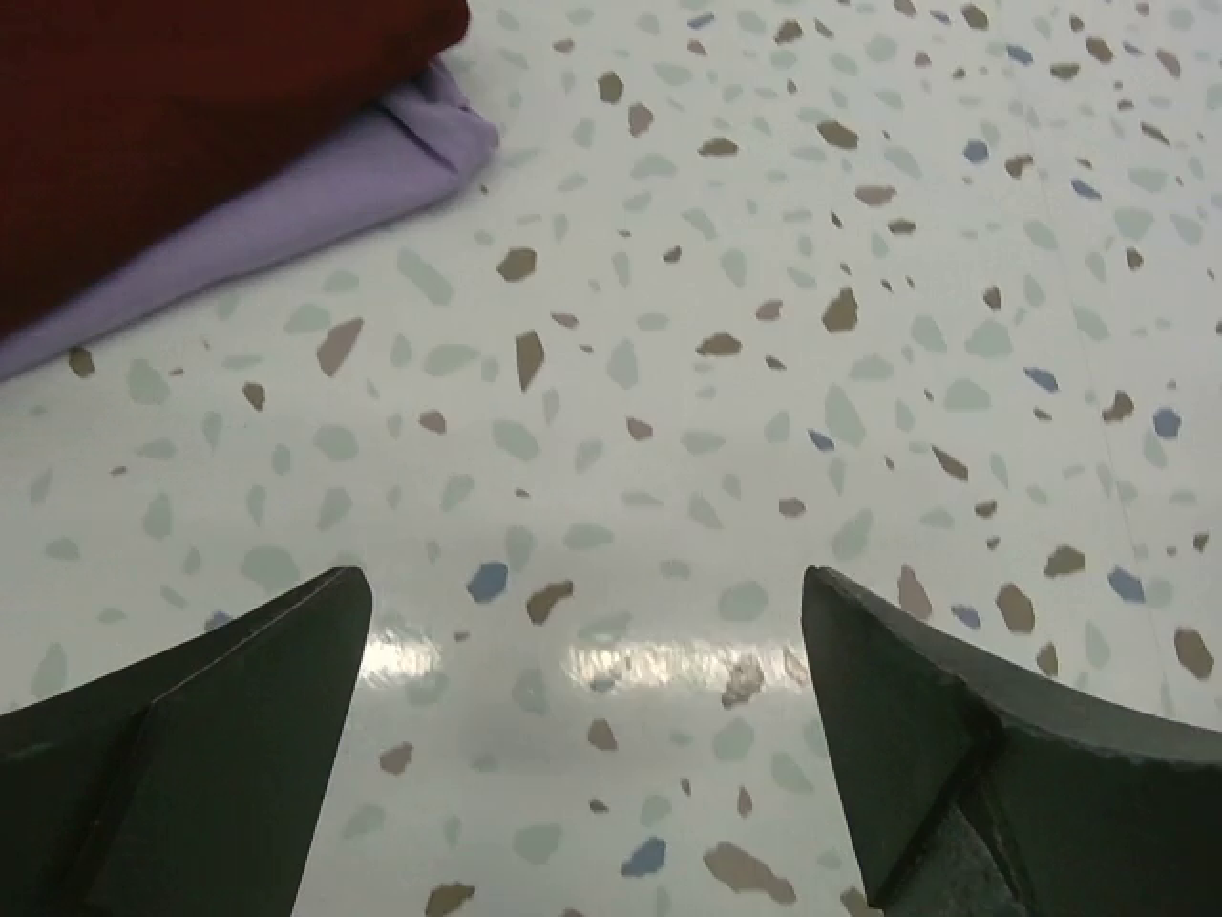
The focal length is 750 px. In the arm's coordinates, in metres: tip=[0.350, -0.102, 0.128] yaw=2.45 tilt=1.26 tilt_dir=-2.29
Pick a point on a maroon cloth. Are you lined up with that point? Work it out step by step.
Maroon cloth: pixel (146, 109)
Going straight down, the gripper lands at: (566, 673)
Offset right in the image ≈ -0.152 m
Offset up in the image ≈ 0.178 m
Image right, in the arm's axes = (cos(yaw), sin(yaw)) = (cos(2.45), sin(2.45)) = (-0.770, 0.638)
Image up, in the arm's axes = (-sin(yaw), cos(yaw)) = (-0.638, -0.770)
Move = offset right × image right + offset up × image up = -0.152 × (-0.770, 0.638) + 0.178 × (-0.638, -0.770) = (0.003, -0.234) m
Target = tip + move = (0.350, -0.102) + (0.003, -0.234) = (0.353, -0.336) m
Length of the move = √(0.003² + (-0.234)²) = 0.234 m
Lined up (within 0.02 m)? 0.234 ≥ 0.02, so no
